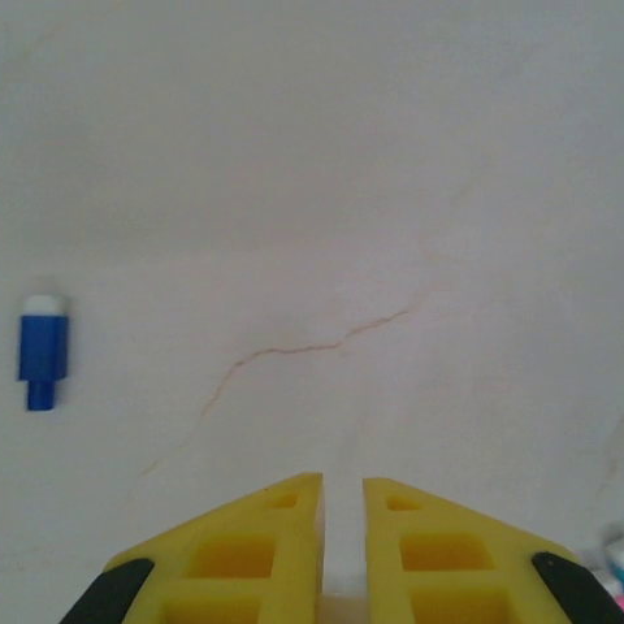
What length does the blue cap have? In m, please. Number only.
0.040
